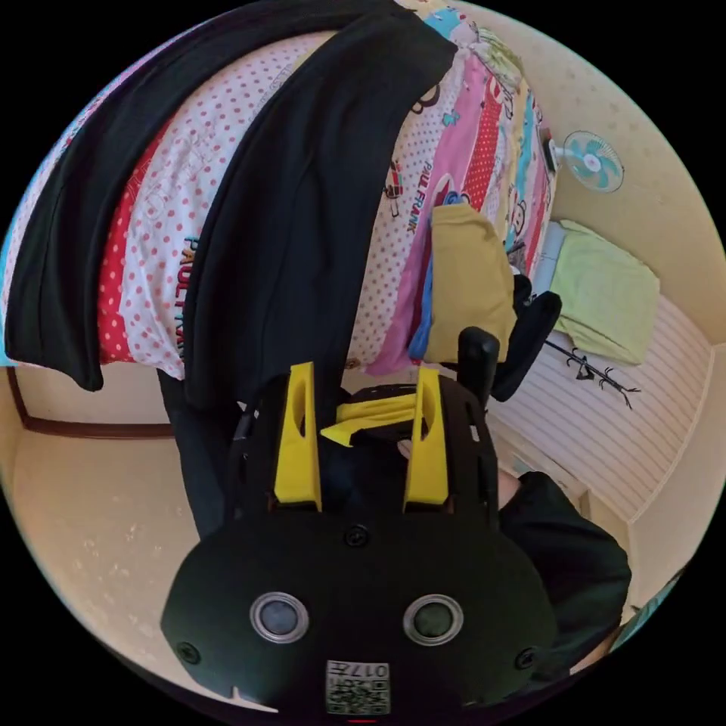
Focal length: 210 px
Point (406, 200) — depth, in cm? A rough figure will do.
About 33cm from the camera.
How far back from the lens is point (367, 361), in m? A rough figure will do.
It's about 0.46m away.
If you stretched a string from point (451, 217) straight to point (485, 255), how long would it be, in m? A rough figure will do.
That's roughly 0.10m.
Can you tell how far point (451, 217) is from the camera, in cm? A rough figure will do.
The depth is 34cm.
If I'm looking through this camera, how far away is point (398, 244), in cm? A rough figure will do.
It's 37cm away.
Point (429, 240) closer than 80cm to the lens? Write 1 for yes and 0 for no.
1
